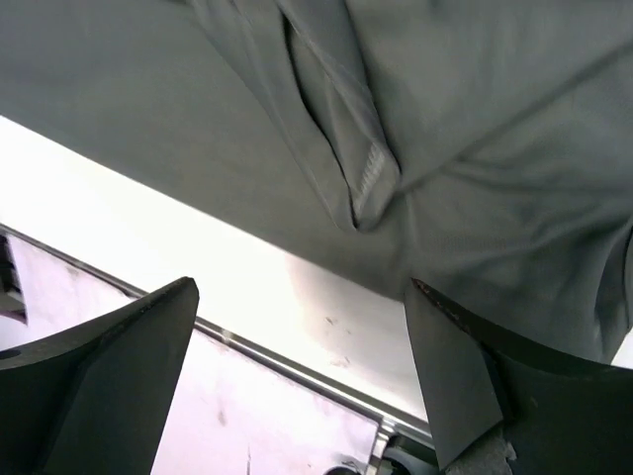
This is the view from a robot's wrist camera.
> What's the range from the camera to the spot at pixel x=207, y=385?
12.1 inches
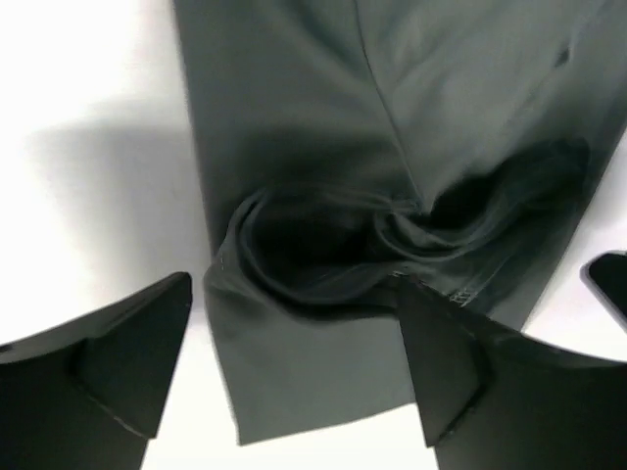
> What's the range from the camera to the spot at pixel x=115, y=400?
3.7 inches
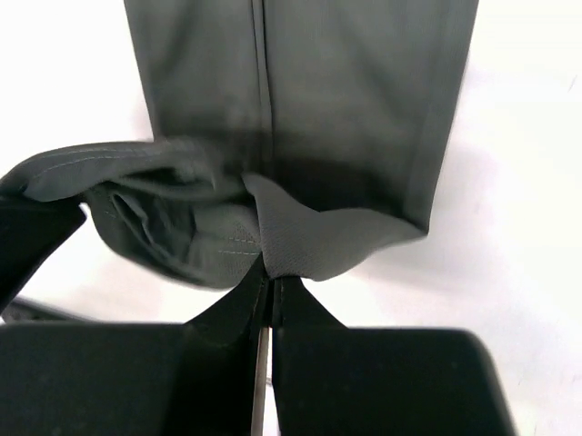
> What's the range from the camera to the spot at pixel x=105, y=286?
16.2 inches
